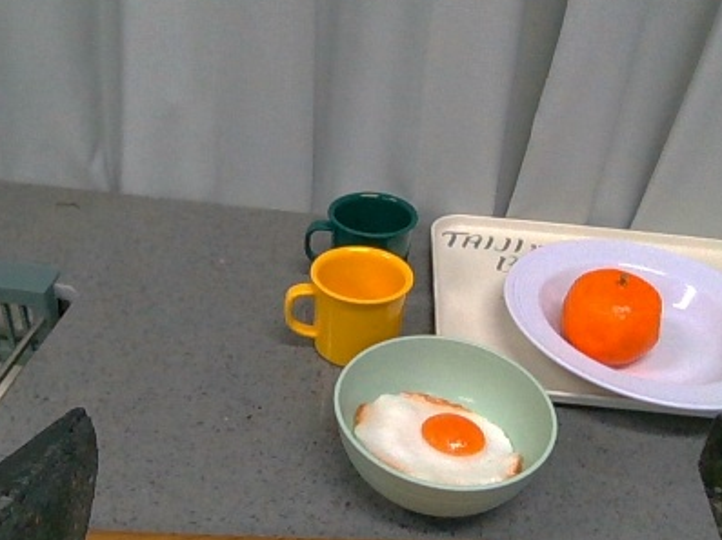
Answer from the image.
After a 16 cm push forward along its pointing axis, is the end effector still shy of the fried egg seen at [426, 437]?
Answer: yep
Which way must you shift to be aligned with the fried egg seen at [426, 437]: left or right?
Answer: right
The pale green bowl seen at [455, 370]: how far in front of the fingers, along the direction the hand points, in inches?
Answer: 12.7 in
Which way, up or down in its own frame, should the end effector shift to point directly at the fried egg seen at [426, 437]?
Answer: down
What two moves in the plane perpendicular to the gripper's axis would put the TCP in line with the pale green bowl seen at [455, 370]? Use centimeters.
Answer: 7.7 cm to the right, 21.7 cm down
